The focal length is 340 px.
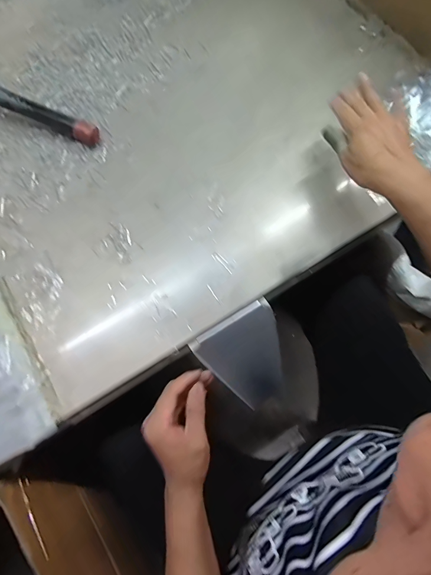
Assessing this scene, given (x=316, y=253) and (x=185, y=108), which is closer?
(x=316, y=253)

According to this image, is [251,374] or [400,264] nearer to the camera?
[251,374]

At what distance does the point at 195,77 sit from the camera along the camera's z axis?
541mm

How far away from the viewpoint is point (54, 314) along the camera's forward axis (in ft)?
1.433

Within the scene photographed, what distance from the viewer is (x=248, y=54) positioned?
560 mm

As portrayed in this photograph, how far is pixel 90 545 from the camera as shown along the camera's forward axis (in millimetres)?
470

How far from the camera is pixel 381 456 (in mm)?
319

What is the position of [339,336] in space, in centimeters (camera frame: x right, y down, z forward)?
(23.4, 9.3, 63.1)

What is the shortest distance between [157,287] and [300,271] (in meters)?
0.190

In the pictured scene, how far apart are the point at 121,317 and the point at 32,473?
32.5 cm

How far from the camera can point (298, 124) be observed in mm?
513

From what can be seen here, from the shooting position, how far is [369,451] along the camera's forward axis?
33.5cm

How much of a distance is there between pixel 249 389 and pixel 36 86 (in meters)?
0.591

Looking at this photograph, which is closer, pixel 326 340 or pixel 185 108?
pixel 185 108

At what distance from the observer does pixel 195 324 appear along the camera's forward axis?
17.07 inches

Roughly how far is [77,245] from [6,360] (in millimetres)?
170

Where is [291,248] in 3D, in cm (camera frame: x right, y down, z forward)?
(10.4, -5.4, 46.0)

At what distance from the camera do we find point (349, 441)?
1.377ft

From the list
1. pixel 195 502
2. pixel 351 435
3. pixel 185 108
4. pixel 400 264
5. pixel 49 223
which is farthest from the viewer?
pixel 400 264

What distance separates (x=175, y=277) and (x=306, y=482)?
27.9 centimetres

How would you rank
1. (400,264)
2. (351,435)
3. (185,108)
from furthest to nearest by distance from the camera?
(400,264) > (185,108) > (351,435)

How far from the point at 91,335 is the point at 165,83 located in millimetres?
416

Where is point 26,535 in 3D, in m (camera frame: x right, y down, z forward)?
(-0.219, 0.287, 0.389)
